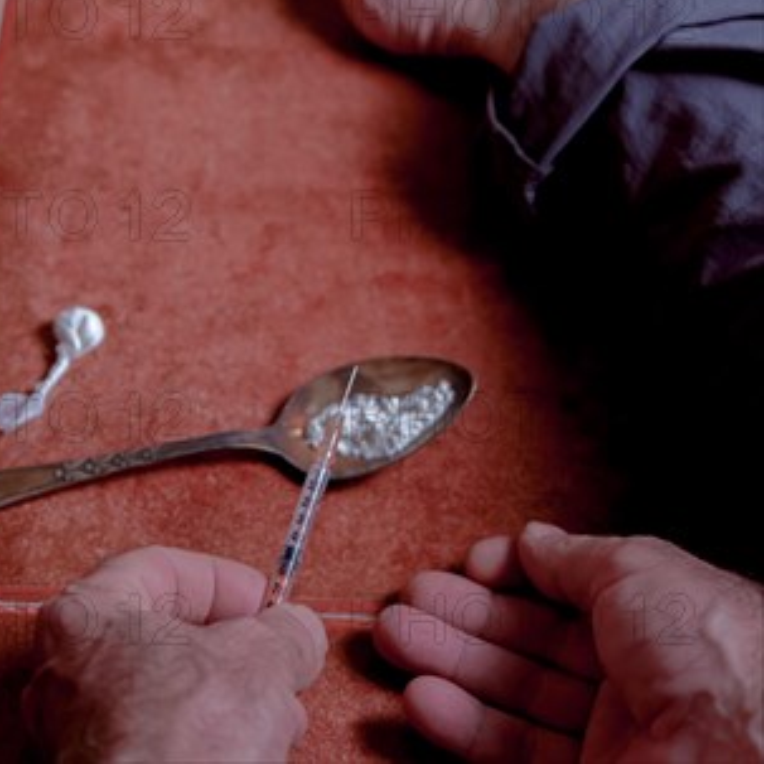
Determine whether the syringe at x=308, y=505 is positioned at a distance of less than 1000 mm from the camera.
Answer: yes
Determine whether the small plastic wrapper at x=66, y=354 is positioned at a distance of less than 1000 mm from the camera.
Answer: yes
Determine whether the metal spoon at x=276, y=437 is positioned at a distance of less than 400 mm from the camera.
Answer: no
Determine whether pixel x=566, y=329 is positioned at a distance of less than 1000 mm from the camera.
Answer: yes
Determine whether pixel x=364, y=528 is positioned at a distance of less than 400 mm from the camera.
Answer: no
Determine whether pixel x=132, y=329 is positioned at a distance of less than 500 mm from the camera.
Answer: no
